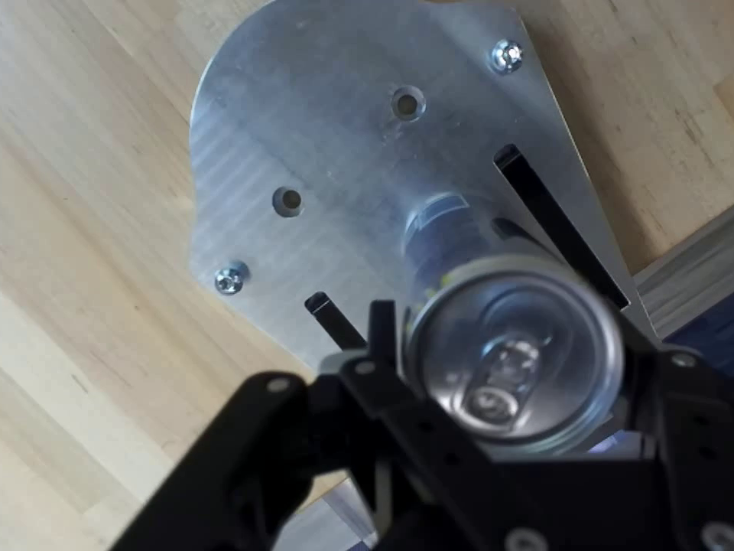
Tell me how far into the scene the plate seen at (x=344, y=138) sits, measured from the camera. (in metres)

About 0.252 m from the camera.

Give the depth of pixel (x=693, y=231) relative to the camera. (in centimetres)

Roughly 27.2 cm from the viewpoint.

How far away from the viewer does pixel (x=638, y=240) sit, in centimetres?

Close to 27.4 cm.

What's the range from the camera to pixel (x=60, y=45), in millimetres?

Roughly 266 mm from the viewpoint.

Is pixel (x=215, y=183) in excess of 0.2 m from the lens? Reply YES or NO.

YES

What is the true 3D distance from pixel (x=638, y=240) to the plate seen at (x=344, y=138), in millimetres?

Close to 154 mm.

